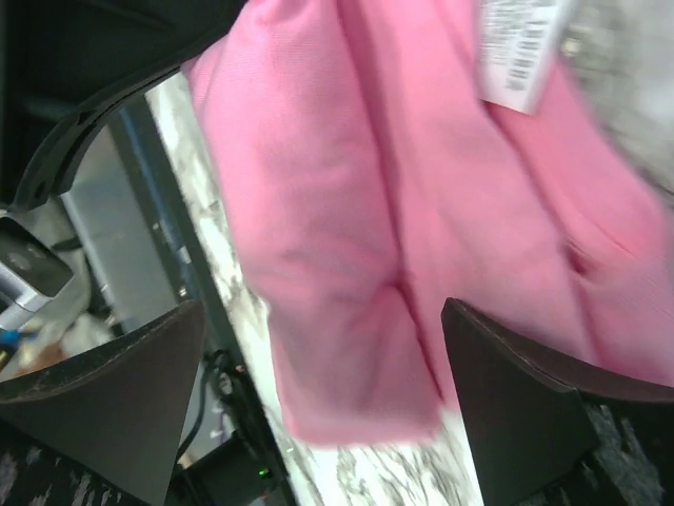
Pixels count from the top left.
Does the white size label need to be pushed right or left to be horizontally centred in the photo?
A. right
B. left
B

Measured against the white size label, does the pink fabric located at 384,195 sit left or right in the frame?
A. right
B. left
B

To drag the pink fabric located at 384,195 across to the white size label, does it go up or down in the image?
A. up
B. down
A

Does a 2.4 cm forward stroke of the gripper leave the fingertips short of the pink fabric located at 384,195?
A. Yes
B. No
A

